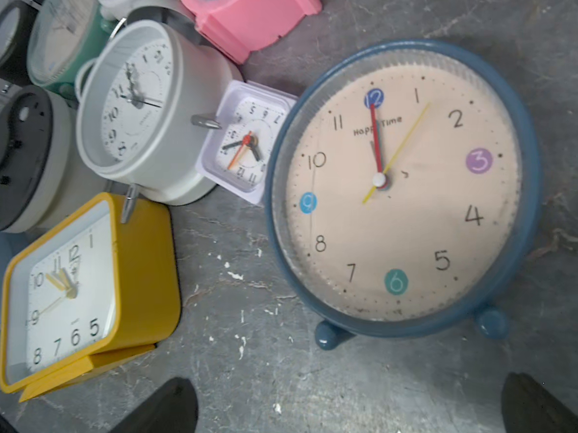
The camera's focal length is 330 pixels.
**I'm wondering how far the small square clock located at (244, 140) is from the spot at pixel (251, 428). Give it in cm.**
approximately 15.5cm

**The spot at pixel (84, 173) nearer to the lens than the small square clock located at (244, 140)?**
no

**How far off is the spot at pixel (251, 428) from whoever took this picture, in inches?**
approximately 7.9in

